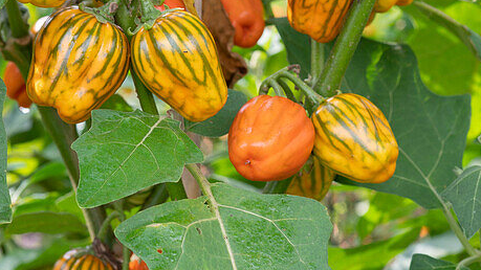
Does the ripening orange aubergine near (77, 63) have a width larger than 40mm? yes
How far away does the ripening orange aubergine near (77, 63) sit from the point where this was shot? Estimated at 80.5cm.
